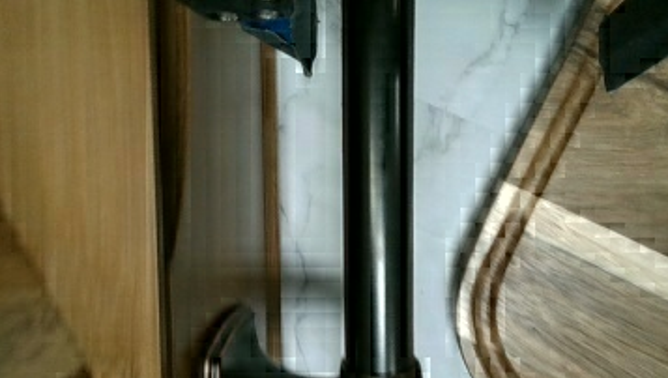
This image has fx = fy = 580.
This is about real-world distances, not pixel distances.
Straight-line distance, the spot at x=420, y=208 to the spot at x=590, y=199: 0.067 m.
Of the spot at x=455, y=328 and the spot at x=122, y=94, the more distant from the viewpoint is the spot at x=455, y=328.
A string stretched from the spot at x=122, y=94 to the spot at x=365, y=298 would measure 0.089 m.
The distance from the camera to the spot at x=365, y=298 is 0.172 m.
